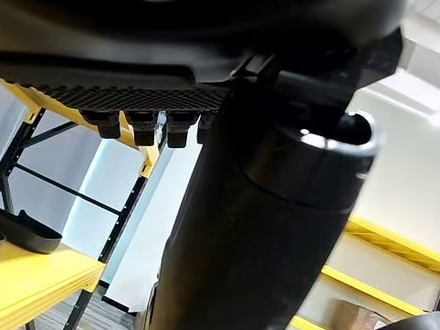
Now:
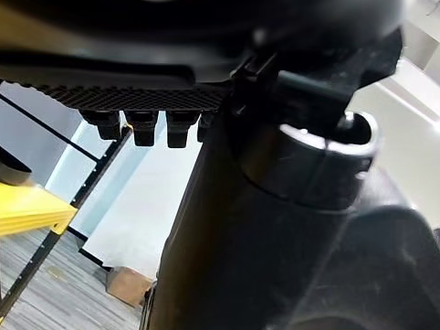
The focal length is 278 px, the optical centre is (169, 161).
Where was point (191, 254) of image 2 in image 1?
on the gripper
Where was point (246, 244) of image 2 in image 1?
on the gripper
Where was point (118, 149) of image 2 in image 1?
[136, 199]
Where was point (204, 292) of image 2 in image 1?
on the gripper
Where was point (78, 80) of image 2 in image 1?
on the gripper
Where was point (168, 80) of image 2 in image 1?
on the gripper
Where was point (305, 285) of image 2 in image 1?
on the gripper
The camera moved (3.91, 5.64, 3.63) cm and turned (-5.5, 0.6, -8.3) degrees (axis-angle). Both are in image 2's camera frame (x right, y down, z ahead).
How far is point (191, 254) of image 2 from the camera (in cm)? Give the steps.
In image 1: it moves with the camera, so can't triangulate
Estimated depth: about 7.7 cm
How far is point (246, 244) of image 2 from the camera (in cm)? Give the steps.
In image 1: it moves with the camera, so can't triangulate
Estimated depth: about 6.8 cm
